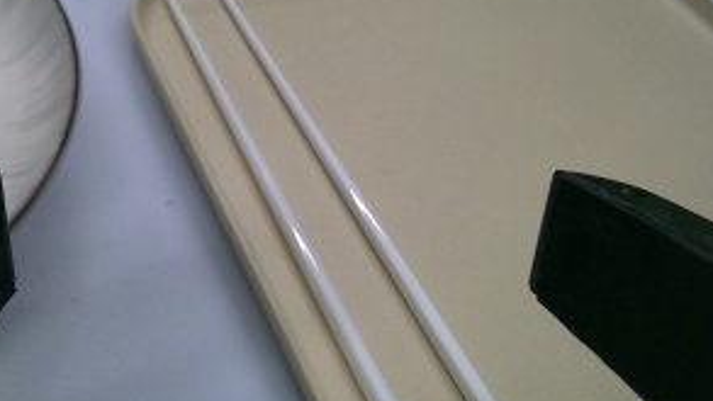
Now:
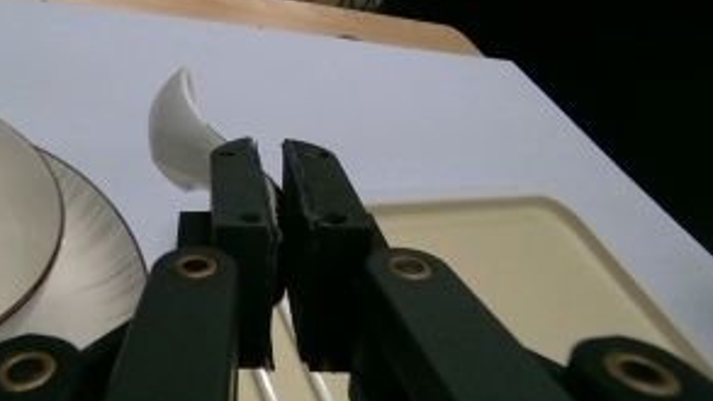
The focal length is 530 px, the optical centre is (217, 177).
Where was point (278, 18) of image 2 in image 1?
out of view
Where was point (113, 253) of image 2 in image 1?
[27, 18]
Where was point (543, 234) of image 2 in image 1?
out of view
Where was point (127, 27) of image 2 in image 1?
out of view
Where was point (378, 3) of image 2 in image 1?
out of view
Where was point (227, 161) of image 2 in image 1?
on the gripper
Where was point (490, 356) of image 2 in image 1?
on the gripper
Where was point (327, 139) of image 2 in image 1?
out of view
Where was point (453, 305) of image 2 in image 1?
on the gripper
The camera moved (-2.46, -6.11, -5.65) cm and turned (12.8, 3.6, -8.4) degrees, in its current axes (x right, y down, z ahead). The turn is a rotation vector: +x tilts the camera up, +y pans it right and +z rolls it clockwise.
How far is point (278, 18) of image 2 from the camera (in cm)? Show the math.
Match in image 1: out of view, so can't triangulate
Depth ~ 57.9 cm
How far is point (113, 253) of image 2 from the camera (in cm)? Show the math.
Match in image 1: (27, 18)
Lens distortion: small
Corrected for the turn = (27, 18) rotated by (-12.8, -3.6, 8.4) degrees = (15, 111)
Shift in y = 111 - 253 = -142 px
Pixels from centre = 111 - 177 = -66 px
Depth = (focal length * move down - pixels from centre * move ahead) / shift = (530 * (-6.11) - (-66) * (-5.65)) / (-142) = (-3238.3 - 372.9) / (-142) = -3611.2 / (-142) = 25.4 cm
